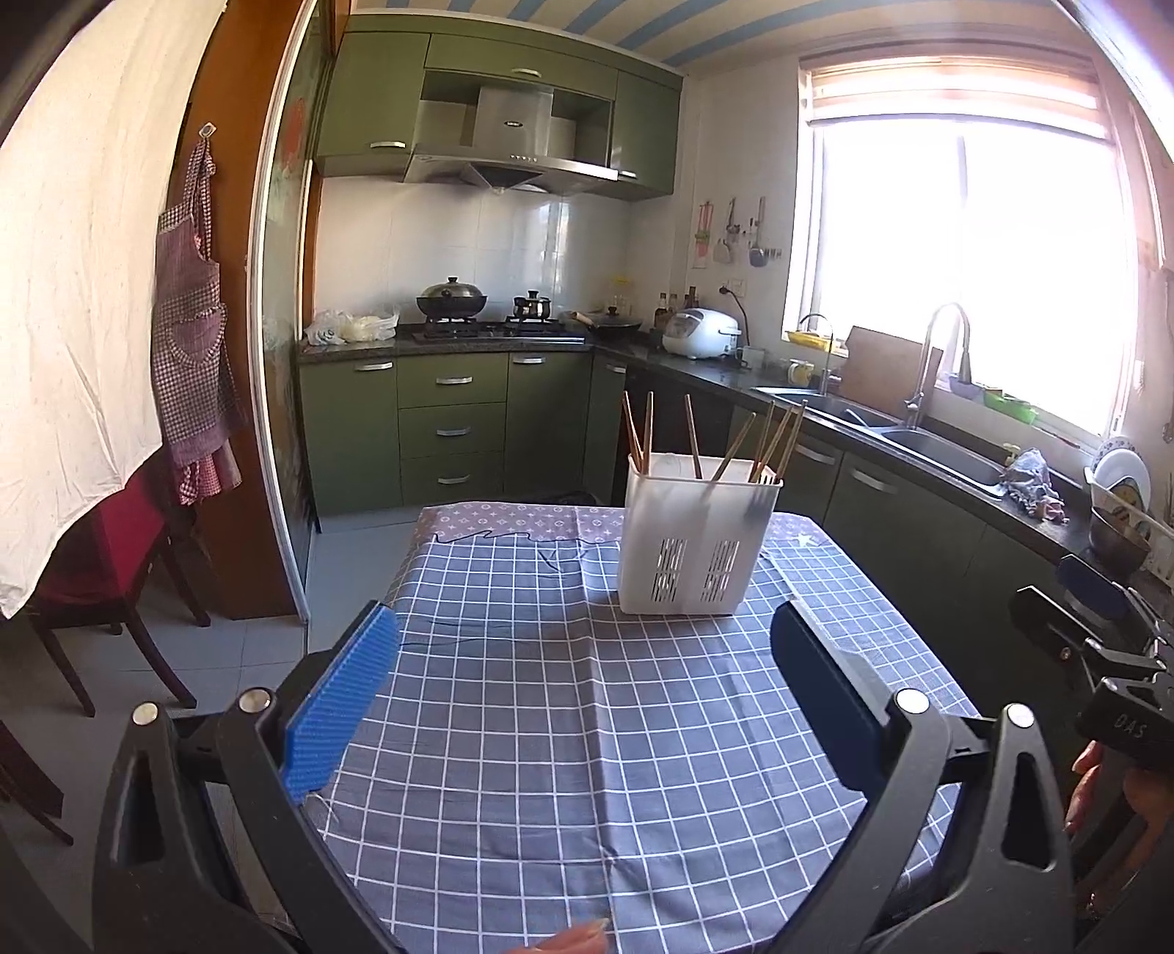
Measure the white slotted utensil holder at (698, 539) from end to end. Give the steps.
Actual span ≈ 16.3 cm
Opposite edges: (692, 613), (705, 457)
Span in pixels = √((705 - 692)² + (613 - 457)²) = 157 px
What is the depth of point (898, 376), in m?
1.210
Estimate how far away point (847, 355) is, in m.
1.397
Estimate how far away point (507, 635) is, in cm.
41.0
